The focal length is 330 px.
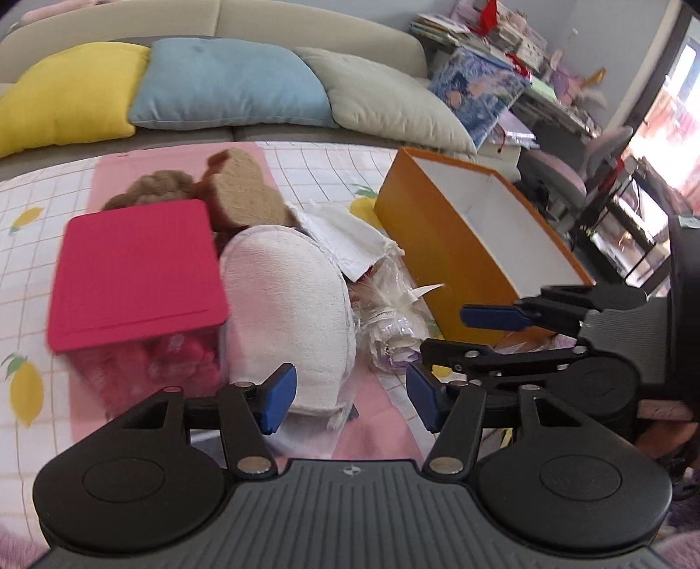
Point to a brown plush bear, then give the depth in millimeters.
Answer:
(236, 192), 253 millimeters

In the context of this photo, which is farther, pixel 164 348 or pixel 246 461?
pixel 164 348

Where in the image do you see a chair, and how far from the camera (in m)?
[564,171], 1.402 m

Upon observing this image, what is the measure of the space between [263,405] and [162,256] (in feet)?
0.469

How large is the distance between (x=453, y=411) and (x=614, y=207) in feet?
7.106

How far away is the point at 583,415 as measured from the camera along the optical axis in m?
0.069

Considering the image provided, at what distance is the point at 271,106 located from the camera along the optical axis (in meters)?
0.554

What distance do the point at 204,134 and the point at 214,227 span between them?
0.420m

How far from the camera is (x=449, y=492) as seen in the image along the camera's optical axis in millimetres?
51

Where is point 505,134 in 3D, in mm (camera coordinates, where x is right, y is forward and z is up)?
(529, 939, 541)

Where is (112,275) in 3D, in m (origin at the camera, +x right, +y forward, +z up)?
(-0.148, 0.163, 0.010)

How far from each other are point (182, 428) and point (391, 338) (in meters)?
0.235

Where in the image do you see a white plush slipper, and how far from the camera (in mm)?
(288,315), 259 mm

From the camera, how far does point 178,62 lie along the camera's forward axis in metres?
0.477

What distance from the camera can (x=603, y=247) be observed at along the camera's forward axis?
1703 mm

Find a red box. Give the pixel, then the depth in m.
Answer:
[135,272], 0.171 m

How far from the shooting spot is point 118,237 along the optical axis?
181 millimetres

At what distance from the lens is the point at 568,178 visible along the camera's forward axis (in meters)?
1.337

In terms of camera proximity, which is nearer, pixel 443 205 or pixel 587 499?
pixel 587 499

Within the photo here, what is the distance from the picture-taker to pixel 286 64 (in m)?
0.610

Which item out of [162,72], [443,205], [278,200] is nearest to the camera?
[278,200]
